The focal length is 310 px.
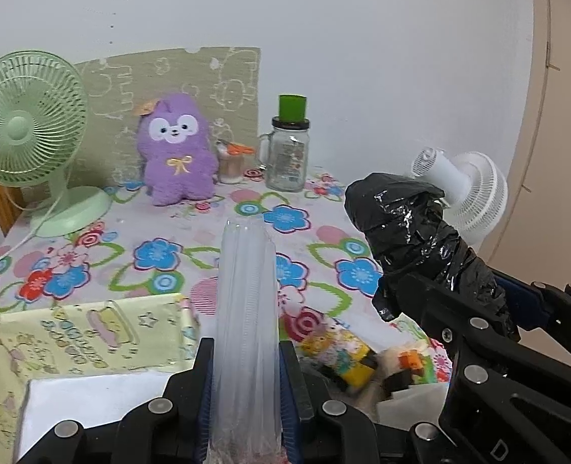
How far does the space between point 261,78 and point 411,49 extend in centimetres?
44.1

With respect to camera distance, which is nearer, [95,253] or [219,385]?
[219,385]

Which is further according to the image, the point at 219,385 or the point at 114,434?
the point at 219,385

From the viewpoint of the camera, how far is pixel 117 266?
0.384 m

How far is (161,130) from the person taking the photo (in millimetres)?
521

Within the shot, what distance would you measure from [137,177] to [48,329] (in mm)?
510

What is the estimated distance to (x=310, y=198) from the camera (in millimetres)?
607

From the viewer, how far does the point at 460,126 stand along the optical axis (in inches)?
34.87

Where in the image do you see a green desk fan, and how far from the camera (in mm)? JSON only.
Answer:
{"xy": [25, 137], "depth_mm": 305}

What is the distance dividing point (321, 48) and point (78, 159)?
0.599 metres

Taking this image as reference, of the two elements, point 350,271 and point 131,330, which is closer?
point 131,330

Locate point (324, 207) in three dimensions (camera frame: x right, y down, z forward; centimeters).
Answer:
(7.4, -4.6, 58.0)

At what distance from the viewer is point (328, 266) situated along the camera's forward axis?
0.427 m

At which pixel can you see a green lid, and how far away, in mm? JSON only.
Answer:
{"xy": [292, 109], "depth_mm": 548}

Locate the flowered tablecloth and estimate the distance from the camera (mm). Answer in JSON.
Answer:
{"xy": [149, 263], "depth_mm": 398}

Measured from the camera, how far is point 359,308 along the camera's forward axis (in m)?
0.365

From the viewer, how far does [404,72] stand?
727 mm

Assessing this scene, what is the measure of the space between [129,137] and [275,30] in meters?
0.393

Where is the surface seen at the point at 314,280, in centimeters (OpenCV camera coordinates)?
(3.8, 6.3, 40.1)

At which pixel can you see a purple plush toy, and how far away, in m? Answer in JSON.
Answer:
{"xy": [178, 153], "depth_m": 0.523}

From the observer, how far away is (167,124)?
20.72 inches

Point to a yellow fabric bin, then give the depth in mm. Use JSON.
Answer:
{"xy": [2, 370], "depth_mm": 165}
